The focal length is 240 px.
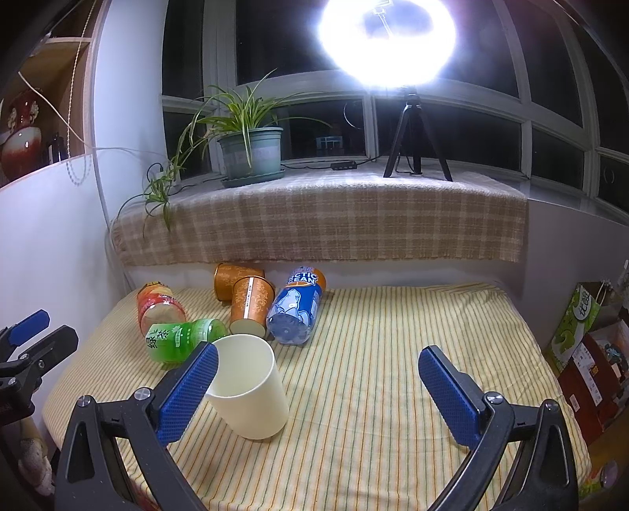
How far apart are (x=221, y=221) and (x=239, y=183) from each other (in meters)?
0.10

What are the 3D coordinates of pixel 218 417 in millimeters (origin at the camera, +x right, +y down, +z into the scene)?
(-115, 169, 231)

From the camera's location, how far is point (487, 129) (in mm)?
842

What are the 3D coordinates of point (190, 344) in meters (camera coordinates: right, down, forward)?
(-0.159, 0.090, 0.268)

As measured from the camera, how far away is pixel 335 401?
24.9 centimetres

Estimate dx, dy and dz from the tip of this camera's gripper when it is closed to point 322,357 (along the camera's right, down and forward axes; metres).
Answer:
(0.008, 0.077, 0.182)

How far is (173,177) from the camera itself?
380 mm

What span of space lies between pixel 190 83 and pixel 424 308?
4.290 feet

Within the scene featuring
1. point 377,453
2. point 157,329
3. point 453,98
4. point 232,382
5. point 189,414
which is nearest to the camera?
point 189,414

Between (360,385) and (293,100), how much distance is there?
1.17m

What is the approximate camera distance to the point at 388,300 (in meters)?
0.41

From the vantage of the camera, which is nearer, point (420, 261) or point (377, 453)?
point (377, 453)

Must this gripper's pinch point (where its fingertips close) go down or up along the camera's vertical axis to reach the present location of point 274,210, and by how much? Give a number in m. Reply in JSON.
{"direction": "up", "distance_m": 0.142}

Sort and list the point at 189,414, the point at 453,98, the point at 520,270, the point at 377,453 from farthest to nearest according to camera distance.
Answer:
the point at 453,98
the point at 520,270
the point at 377,453
the point at 189,414

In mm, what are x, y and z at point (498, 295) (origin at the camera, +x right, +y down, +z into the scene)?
(349, 43, 368)

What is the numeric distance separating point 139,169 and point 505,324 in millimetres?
962

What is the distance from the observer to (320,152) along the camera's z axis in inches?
42.37

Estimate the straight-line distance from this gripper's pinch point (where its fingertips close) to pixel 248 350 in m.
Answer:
0.12

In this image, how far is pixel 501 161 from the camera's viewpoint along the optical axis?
0.91m

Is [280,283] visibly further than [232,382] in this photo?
Yes

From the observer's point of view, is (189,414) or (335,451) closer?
(189,414)

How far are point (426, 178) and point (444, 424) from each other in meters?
0.39

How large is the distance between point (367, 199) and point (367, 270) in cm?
13.1

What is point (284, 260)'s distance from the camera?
17.36 inches

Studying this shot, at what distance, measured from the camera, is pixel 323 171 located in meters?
0.55

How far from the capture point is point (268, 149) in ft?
1.51

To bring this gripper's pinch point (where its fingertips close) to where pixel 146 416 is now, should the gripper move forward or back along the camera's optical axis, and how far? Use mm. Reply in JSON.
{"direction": "back", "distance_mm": 78}
